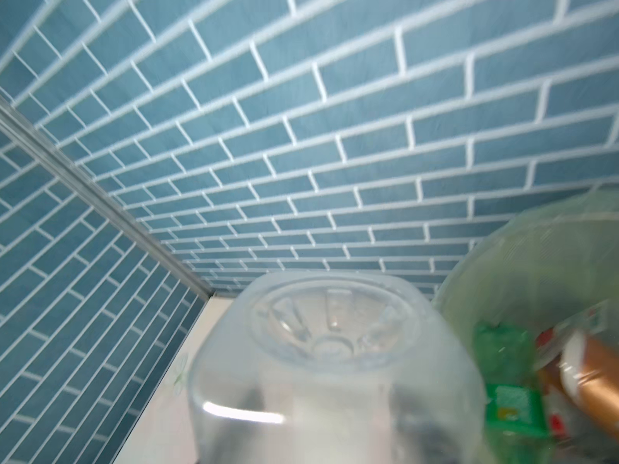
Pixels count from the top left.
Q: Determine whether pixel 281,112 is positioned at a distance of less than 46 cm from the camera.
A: Yep.
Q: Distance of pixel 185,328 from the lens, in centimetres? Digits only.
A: 82.7
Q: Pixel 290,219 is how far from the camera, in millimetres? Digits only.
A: 505
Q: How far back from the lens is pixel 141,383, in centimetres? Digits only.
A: 71.3
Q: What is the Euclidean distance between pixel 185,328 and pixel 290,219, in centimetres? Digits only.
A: 56.4
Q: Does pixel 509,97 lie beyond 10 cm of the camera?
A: Yep.
